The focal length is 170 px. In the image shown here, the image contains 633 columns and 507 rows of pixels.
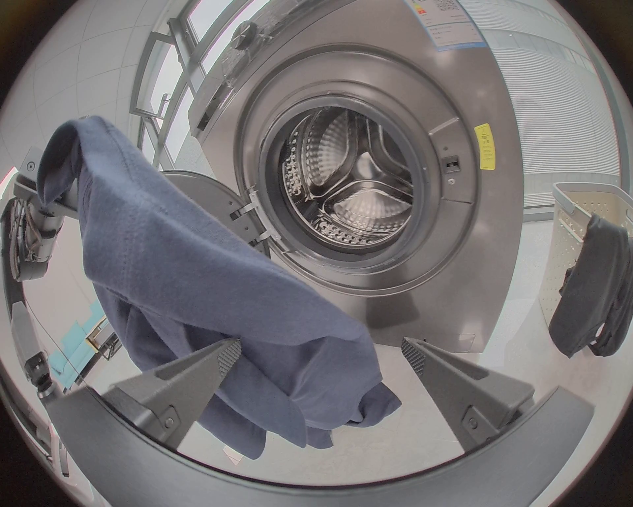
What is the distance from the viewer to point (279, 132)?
10.02 inches

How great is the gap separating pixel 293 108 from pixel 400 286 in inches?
14.22

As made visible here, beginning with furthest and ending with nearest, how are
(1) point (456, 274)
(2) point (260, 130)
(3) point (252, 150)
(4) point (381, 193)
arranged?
1. (4) point (381, 193)
2. (3) point (252, 150)
3. (2) point (260, 130)
4. (1) point (456, 274)

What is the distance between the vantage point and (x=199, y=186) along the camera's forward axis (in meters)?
0.302

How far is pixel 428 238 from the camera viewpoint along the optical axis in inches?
9.24

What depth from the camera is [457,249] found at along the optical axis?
0.213 metres

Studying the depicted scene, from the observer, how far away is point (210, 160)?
0.370 meters

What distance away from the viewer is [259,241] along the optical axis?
1.299ft

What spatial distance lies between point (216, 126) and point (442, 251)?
510mm

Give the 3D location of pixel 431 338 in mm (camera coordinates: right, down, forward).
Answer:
(277, 208, 342)

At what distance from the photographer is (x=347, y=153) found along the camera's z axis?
475mm

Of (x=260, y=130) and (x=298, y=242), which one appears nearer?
(x=260, y=130)

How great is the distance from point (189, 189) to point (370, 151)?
471mm

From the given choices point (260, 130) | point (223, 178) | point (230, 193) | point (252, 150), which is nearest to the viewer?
point (260, 130)

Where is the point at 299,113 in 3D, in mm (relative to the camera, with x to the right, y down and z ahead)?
(-28, -212, 215)

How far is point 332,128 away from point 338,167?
125 mm

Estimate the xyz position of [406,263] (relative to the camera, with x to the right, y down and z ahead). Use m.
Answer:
(0.156, 0.018, 0.278)

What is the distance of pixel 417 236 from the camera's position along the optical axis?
0.790 ft

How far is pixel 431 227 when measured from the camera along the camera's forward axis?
223mm

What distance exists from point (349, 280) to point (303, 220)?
19.2 cm

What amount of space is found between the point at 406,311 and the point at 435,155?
29.8 centimetres

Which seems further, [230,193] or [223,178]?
[223,178]

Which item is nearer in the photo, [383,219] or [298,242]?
[298,242]
